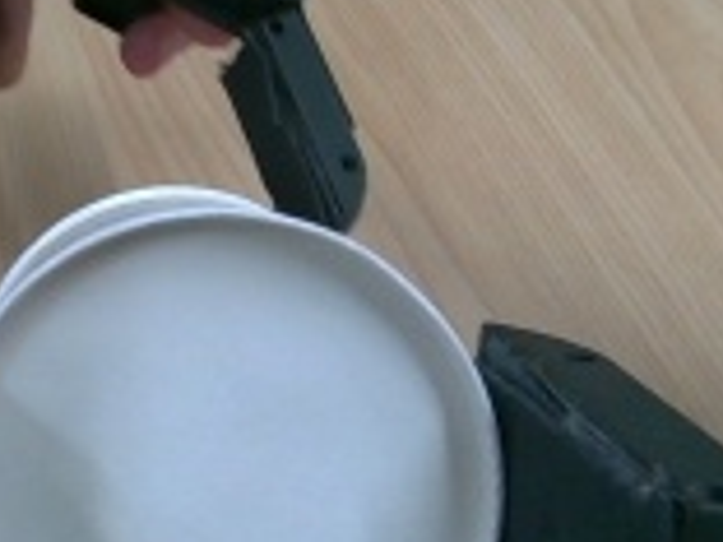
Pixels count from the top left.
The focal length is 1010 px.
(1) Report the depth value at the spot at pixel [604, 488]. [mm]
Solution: The spot at pixel [604, 488] appears at a camera distance of 81 mm.
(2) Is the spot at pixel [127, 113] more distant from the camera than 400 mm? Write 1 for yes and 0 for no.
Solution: 0
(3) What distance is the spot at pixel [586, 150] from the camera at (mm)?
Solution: The spot at pixel [586, 150] lies at roughly 320 mm from the camera.
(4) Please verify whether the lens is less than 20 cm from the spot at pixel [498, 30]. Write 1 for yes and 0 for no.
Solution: 0
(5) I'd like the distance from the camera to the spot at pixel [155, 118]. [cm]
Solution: The range from the camera to the spot at pixel [155, 118] is 32.5 cm.
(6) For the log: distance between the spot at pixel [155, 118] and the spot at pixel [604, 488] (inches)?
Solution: Straight-line distance, the spot at pixel [155, 118] to the spot at pixel [604, 488]: 10.5 in.
